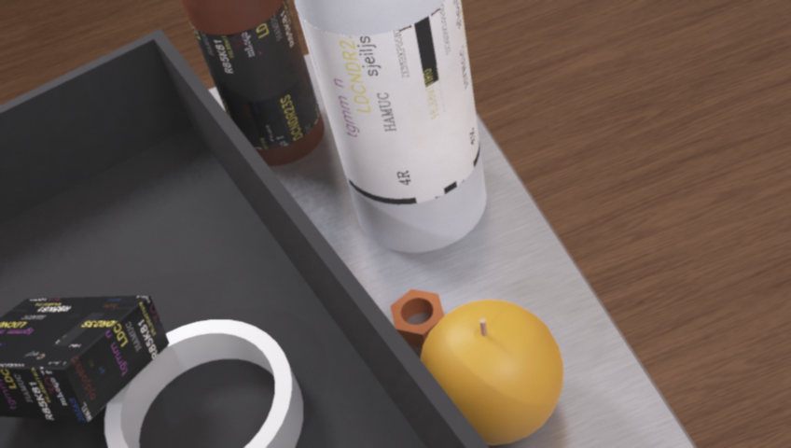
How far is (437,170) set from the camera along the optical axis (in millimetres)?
470

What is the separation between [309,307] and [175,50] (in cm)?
17.6

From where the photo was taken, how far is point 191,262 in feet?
1.747

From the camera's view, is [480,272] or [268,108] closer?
[480,272]

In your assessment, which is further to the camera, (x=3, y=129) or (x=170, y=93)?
(x=170, y=93)

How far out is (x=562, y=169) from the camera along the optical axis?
174.2 centimetres

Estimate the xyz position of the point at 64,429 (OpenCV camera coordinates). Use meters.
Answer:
(-0.168, 0.105, 0.471)

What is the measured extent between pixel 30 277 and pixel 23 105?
0.101 metres

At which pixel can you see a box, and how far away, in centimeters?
(74, 354), 41.3 centimeters

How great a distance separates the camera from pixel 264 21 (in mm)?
504

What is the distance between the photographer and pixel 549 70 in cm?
193.0

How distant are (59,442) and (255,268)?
136 mm

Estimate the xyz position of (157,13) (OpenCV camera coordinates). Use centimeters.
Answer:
(-59.4, -52.4, 230.9)

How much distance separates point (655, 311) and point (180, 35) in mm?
1327

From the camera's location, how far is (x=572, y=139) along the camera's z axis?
1788 mm

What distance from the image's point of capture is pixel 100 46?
225.6cm

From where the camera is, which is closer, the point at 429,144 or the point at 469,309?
the point at 469,309

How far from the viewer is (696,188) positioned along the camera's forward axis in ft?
5.442
